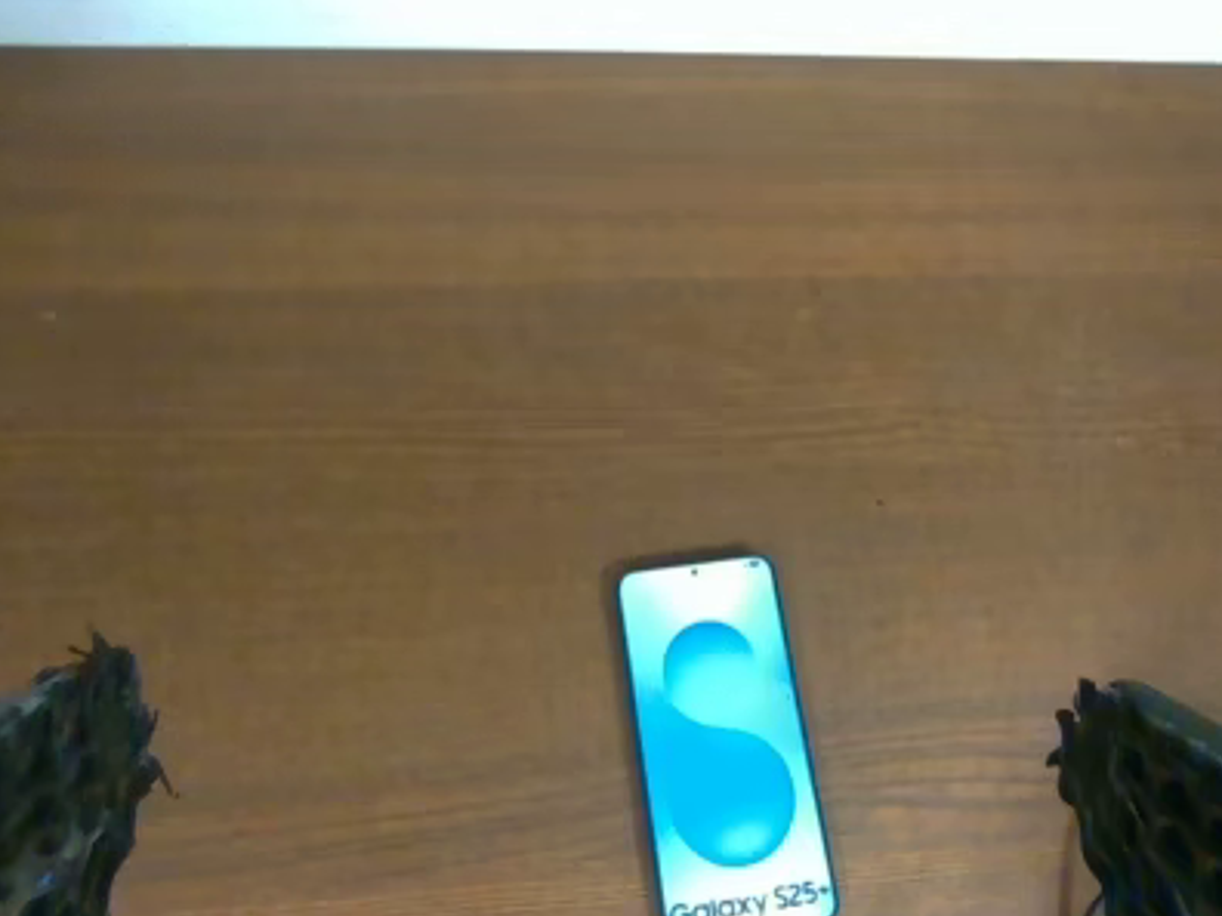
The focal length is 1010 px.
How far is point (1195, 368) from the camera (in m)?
0.552
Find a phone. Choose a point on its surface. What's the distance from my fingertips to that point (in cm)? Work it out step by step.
Where the fingertips would meet: at (614, 727), depth ≈ 9.5 cm
Phone: at (723, 738), depth ≈ 44.4 cm
Forward = object depth - fingertip depth = 44.4 - 9.5 = 34.9 cm
Right of the fingertips ≈ 4.5 cm
Down from the fingertips ≈ 12.9 cm
Total distance = sqrt(forward^2 + right^2 + down^2) = sqrt(34.9^2 + 4.5^2 + 12.9^2) = 37.5 cm
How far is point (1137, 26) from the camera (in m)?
0.600
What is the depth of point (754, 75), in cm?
59.3
